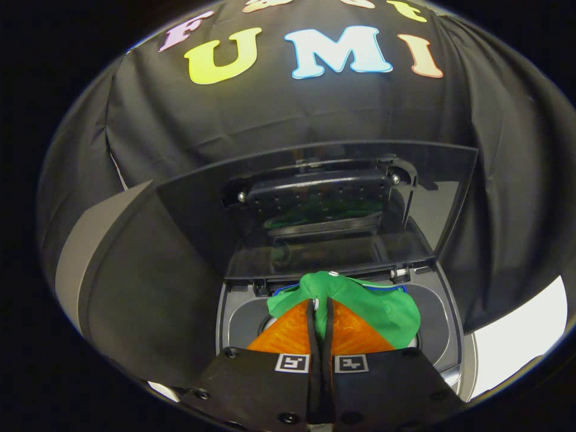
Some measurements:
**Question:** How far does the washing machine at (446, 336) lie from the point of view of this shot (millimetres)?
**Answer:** Roughly 154 millimetres.

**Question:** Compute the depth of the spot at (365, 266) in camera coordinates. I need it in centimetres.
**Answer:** 26.4 centimetres from the camera.

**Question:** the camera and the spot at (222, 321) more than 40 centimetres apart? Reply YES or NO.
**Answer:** NO

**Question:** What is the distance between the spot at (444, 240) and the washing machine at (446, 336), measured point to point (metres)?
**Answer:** Close to 0.182 metres.

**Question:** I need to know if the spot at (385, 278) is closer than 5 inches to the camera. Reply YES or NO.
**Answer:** NO

